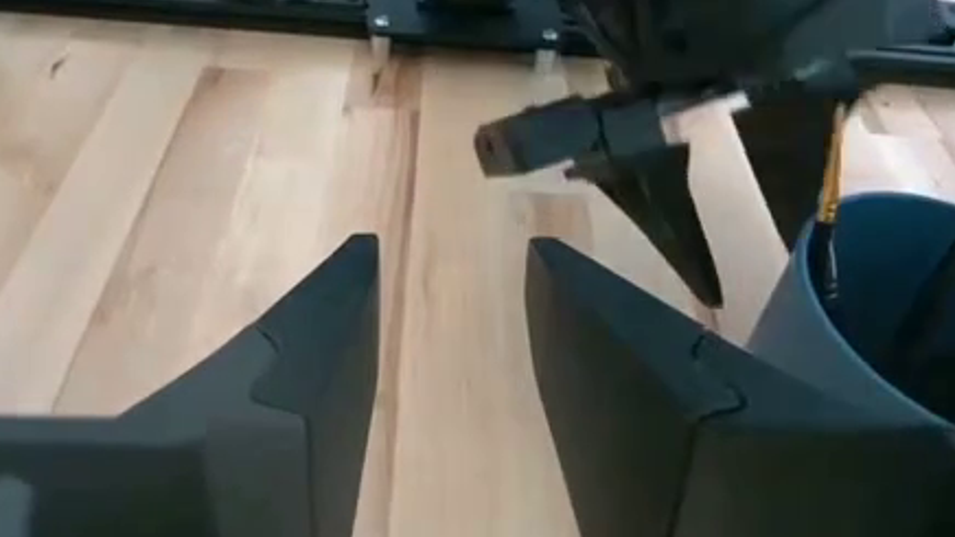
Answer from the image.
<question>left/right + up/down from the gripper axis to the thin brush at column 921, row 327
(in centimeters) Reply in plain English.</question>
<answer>In the end effector's frame, pointing the fingers straight at the thin brush at column 921, row 327 calls for a shift of 15.1 centimeters right and 6.3 centimeters down.</answer>
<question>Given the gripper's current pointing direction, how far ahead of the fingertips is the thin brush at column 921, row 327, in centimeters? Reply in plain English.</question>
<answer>In the gripper's forward direction, the gap from the tips to the thin brush at column 921, row 327 measures 9.3 centimeters.</answer>
